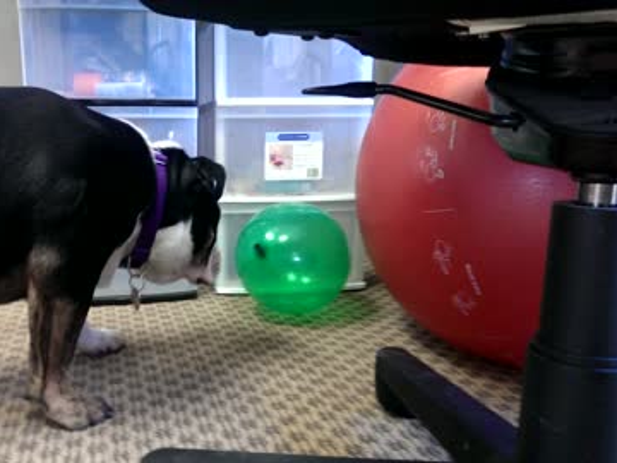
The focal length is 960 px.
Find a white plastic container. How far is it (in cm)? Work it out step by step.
Location: (285, 148)
Edges: (201, 146), (359, 150)
Apparent size = √((359 - 201)² + (150 - 146)²) = 158 px
True size ≈ 39.0 cm
Depth = focal length × true size / apparent size = 960 × 39.0 / 158 = 237.0 cm
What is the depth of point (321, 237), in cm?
215.4
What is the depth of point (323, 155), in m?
2.397
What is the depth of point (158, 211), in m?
1.827
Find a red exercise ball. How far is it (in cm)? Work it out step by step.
Location: (456, 216)
Edges: (405, 69), (511, 364)
Apparent size = √((511 - 405)² + (364 - 69)²) = 313 px
True size ≈ 57.2 cm
Depth = focal length × true size / apparent size = 960 × 57.2 / 313 = 175.4 cm
